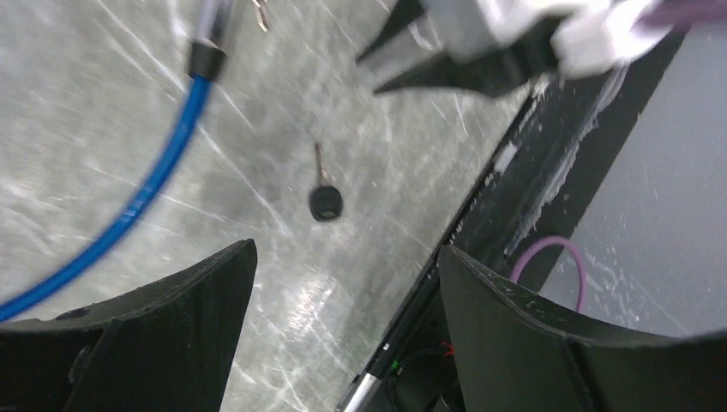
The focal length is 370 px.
Seen from the camera, the point at x=687, y=149 lies at a depth of four hundred eighteen millimetres.
Comparing the point at x=527, y=151 and the point at x=155, y=158, the more distant object is the point at x=527, y=151.
The camera sees the point at x=195, y=110 at a depth of two hundred fifty-four millimetres.
As far as I can tell, the point at x=493, y=324 is eighty-nine millimetres from the camera.
Between the point at x=671, y=238 and the point at x=217, y=361, the one lying at greater depth is the point at x=671, y=238.
A string stretched from the point at x=217, y=361 to the point at x=493, y=324 would measure eighty millimetres.
A straight line from the point at x=155, y=158 to the point at x=671, y=238 would be five hundred forty millimetres long.
